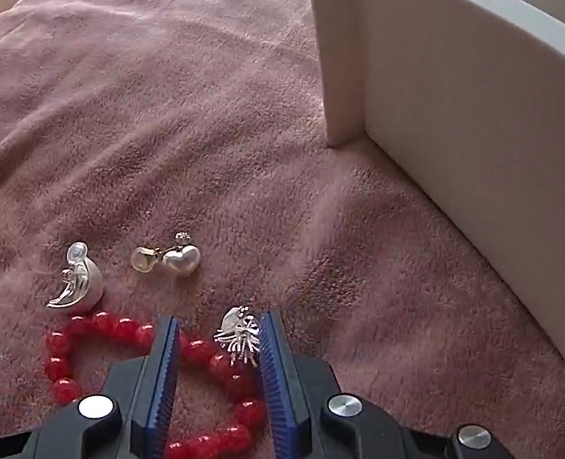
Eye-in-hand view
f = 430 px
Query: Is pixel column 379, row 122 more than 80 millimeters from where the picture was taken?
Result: yes
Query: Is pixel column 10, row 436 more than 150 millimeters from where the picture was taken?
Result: no
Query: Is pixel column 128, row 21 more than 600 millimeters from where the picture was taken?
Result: no
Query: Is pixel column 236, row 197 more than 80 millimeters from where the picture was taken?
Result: yes
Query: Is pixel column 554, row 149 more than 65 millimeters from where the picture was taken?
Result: yes
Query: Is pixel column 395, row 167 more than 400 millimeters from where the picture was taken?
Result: no
